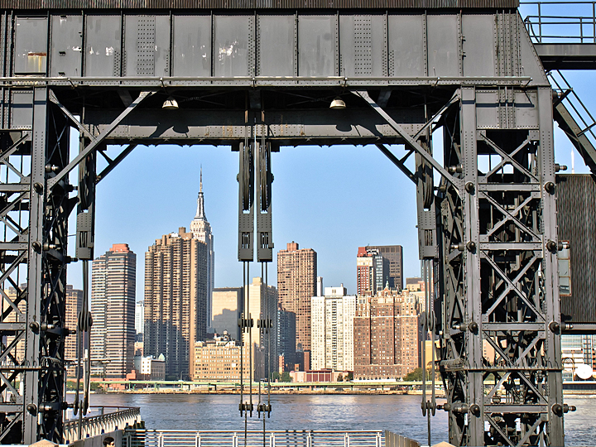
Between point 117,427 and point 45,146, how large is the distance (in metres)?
18.8

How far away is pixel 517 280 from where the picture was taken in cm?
2700

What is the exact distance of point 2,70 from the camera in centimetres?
2754

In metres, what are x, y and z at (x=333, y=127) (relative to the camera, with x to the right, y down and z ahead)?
(1.08, -2.96, 29.01)

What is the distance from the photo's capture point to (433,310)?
97.9 feet

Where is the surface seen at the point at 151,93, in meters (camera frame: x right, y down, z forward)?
(-4.32, -3.84, 27.79)

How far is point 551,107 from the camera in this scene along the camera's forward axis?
2790 cm

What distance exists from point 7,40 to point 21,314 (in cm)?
813

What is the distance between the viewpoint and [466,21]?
1113 inches

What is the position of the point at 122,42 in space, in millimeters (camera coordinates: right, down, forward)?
(-5205, -5378, 27853)

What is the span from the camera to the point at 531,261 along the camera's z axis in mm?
26984

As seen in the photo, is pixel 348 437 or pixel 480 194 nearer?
pixel 480 194

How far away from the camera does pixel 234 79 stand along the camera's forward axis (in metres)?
27.2

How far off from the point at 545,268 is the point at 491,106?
4.98 meters

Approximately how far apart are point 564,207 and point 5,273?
1800cm

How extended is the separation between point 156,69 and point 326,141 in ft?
18.4

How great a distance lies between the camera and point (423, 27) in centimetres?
2809

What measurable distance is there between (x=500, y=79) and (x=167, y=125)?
32.9 ft

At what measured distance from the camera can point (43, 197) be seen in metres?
26.6
